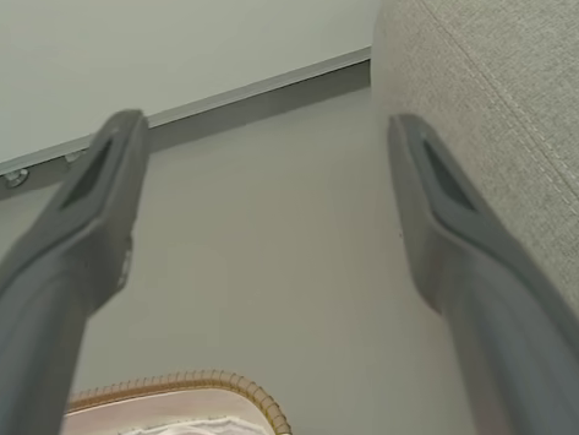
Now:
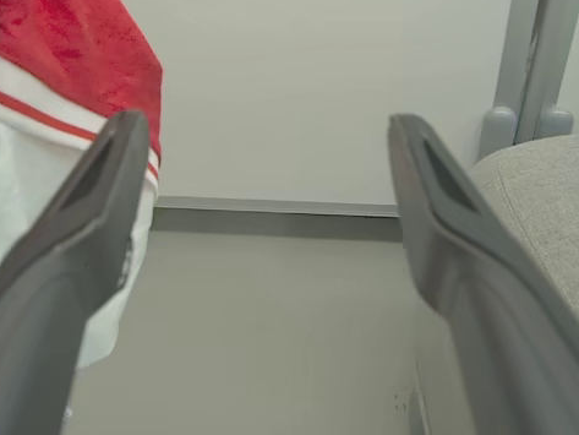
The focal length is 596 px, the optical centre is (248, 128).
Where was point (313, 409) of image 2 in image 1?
[324, 268]
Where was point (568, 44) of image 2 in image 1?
out of view
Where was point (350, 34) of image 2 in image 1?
out of view
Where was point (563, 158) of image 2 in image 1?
out of view
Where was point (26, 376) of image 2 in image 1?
on the gripper
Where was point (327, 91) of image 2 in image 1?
out of view
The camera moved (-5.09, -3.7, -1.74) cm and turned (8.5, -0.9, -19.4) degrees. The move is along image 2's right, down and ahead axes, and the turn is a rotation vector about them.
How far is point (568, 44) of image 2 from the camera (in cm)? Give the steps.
Match in image 1: out of view, so can't triangulate
Depth ≈ 71.6 cm
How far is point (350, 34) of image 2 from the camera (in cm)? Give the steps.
Match in image 1: out of view, so can't triangulate
Depth ≈ 74.2 cm
